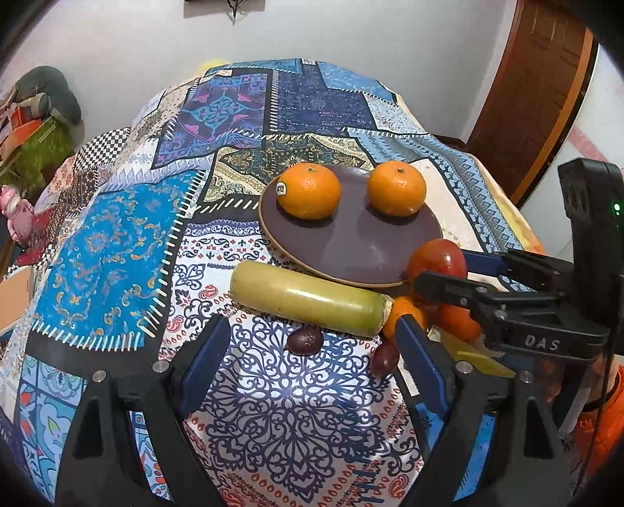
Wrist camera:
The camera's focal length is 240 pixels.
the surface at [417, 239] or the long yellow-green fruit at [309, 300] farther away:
The surface at [417, 239]
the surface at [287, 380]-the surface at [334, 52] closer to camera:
The surface at [287, 380]
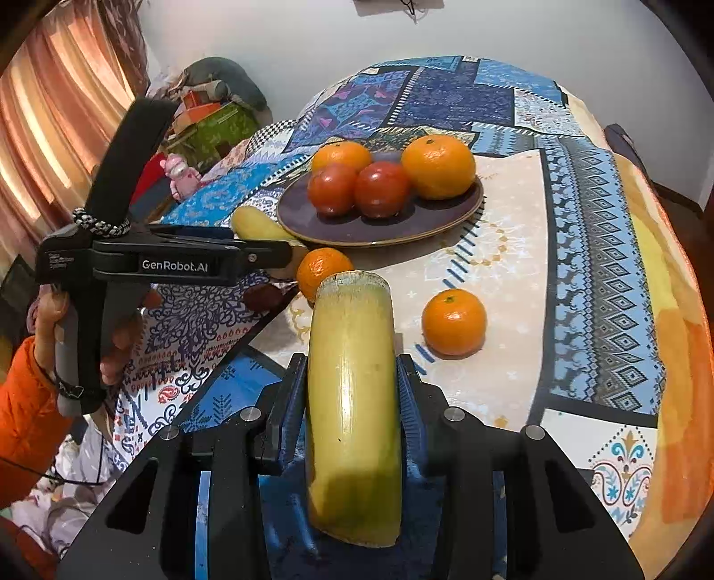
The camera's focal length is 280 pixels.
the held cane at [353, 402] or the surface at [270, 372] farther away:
The surface at [270, 372]
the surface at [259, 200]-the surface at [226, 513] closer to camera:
The surface at [226, 513]
